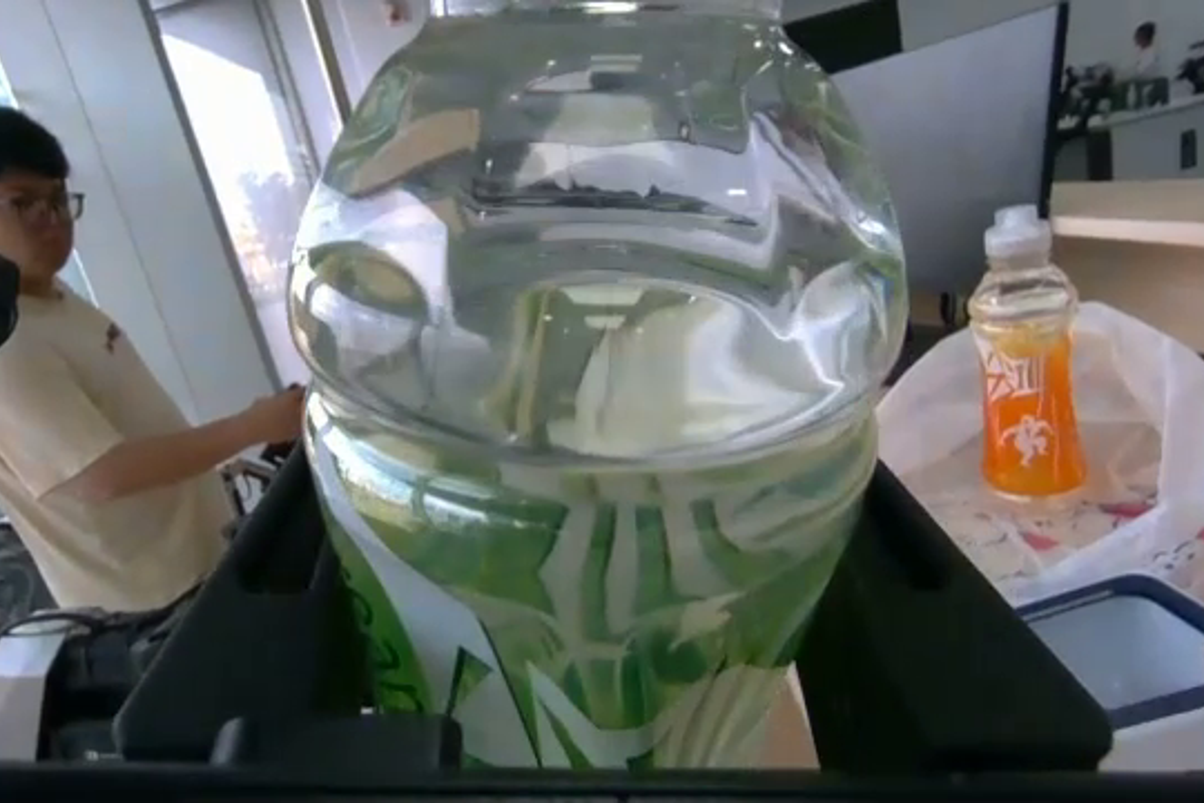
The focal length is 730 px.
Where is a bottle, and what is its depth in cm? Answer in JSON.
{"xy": [1026, 300], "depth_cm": 51.4}
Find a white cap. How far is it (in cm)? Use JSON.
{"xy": [1017, 237], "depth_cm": 51.2}
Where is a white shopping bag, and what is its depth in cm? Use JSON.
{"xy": [1147, 523], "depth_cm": 42.5}
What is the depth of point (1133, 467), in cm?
54.6
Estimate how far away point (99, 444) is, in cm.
104.1
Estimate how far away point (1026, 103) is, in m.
0.726
